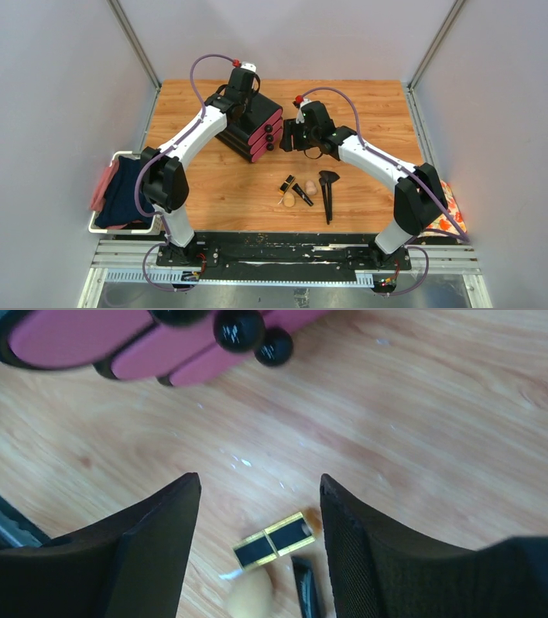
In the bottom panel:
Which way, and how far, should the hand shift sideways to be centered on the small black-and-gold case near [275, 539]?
1.1 cm right.
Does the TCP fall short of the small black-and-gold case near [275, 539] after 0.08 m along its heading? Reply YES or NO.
NO.
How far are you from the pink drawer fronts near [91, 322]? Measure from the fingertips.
10.9 cm.
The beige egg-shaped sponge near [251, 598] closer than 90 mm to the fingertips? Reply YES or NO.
NO.
